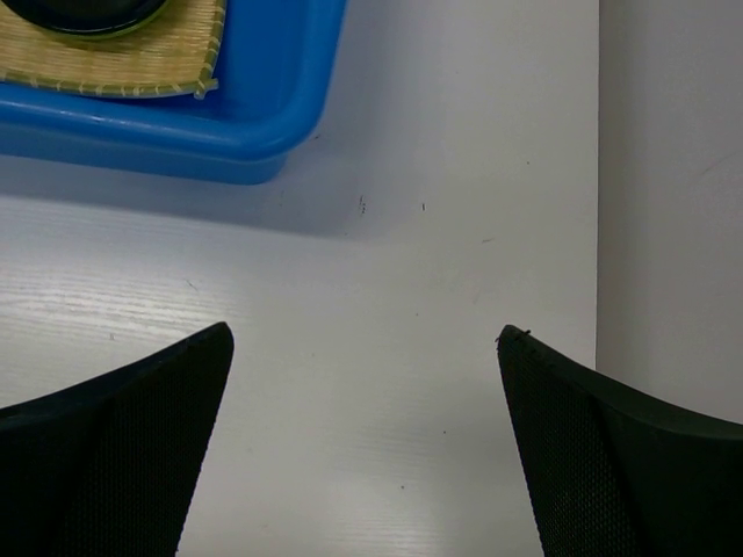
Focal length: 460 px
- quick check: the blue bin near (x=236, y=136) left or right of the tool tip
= left
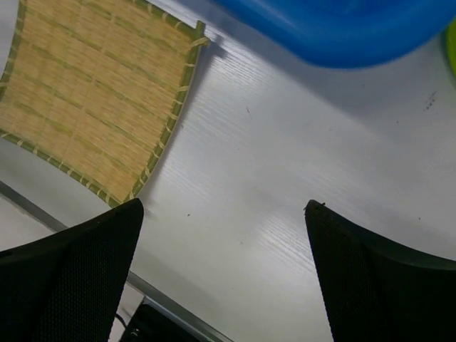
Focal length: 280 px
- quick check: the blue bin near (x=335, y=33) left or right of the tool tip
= right
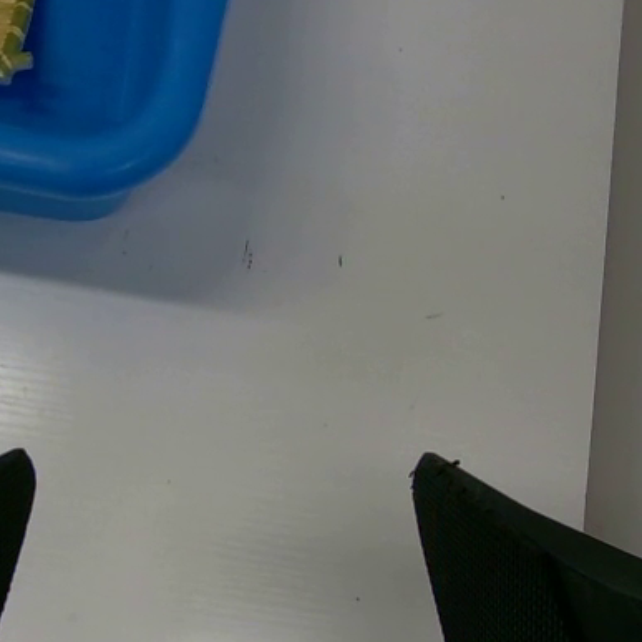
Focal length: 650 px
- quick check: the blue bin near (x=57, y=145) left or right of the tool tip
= left
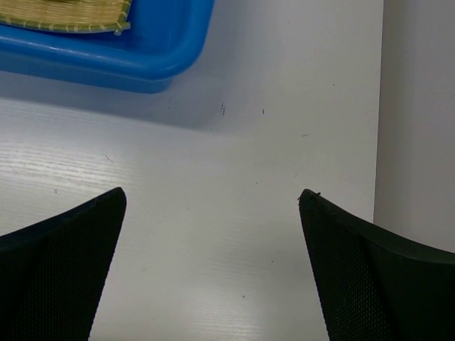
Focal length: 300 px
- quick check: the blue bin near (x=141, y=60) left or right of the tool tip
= left
